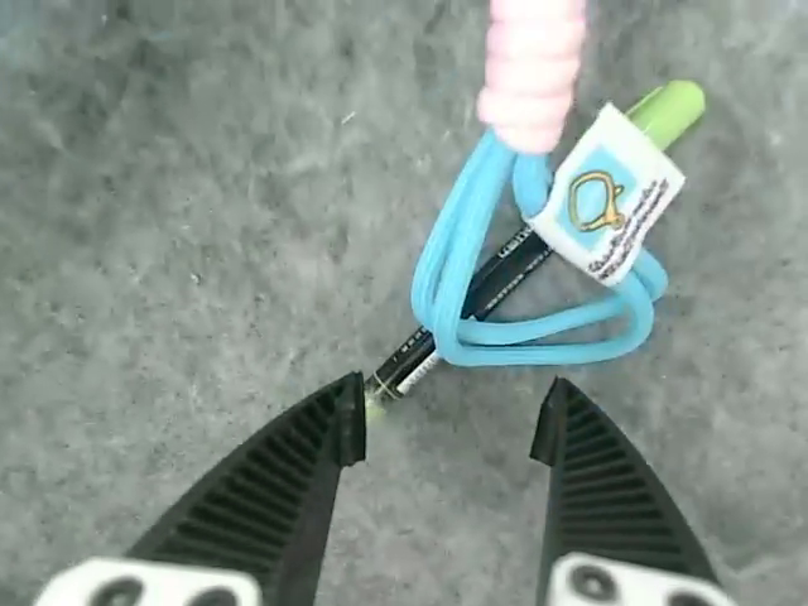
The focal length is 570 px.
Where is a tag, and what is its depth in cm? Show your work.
Position in the image: (615, 186)
Endpoints: (567, 259), (648, 138)
Apparent span = sqrt((648 - 567)^2 + (259 - 138)^2) = 146 px
Real span: about 3.5 cm
Distance = focal length * real span / apparent span = 570 * 3.5 / 146 = 13.7 cm
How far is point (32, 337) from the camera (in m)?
0.154
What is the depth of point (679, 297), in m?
0.162
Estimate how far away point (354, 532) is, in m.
0.165
